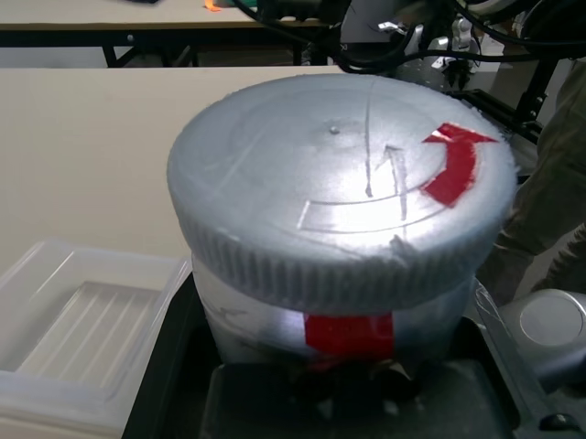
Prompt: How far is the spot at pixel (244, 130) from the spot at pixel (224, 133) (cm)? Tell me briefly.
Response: approx 0.4 cm

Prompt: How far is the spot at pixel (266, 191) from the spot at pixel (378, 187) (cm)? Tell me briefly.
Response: approx 1.8 cm

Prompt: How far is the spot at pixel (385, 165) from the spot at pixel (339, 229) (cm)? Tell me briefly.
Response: approx 1.6 cm

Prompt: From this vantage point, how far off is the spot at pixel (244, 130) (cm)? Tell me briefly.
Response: Roughly 6.8 cm from the viewpoint.

